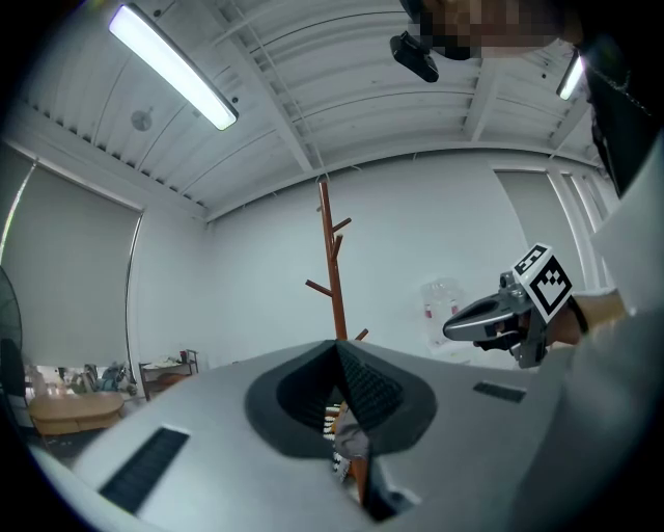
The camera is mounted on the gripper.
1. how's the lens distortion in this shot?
Strong fisheye, dark corners
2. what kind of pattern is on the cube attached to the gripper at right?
Black-and-white square fiducial markers
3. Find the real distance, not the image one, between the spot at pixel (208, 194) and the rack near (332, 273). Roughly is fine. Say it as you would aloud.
Two hundred fifty-two centimetres
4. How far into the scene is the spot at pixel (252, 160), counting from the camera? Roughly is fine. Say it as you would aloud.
One hundred forty-nine centimetres
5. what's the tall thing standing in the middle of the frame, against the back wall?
It's a brown wooden coat stand with short angled pegs.
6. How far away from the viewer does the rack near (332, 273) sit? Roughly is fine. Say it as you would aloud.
Forty-eight centimetres
